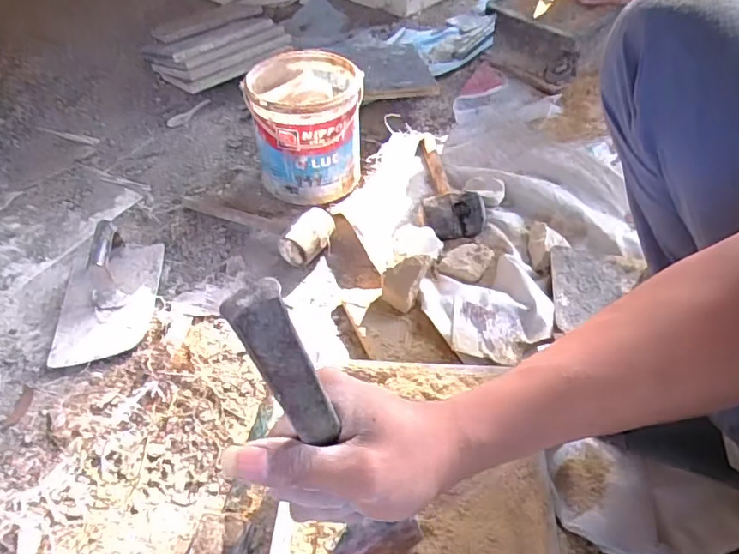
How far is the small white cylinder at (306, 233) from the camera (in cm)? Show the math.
Edge pixels: (330, 213), (285, 260)
Actual size ≈ 10.1 cm
Size in the image = sqrt((330 - 285)^2 + (260 - 213)^2) = 65 px
Focal length ≈ 540 px
Depth = focal length * actual size / size in the image = 540 * 10.1 / 65 = 83.9 cm
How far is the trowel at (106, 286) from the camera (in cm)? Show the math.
Edge pixels: (108, 220), (68, 367)
Actual size ≈ 22.2 cm
Size in the image = sqrt((108 - 68)^2 + (367 - 220)^2) = 152 px
Depth = focal length * actual size / size in the image = 540 * 22.2 / 152 = 78.9 cm
